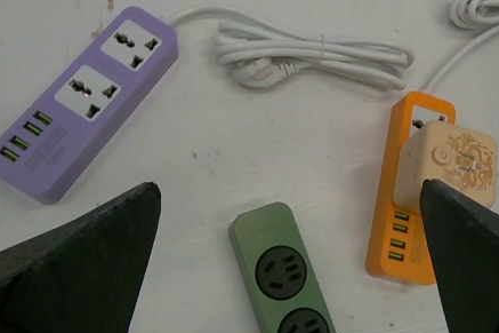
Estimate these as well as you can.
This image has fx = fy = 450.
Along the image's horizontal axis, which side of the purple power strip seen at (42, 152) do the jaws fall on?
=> right
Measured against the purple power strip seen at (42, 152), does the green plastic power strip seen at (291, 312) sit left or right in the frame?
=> right
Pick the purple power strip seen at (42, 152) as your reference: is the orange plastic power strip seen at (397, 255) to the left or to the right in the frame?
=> right
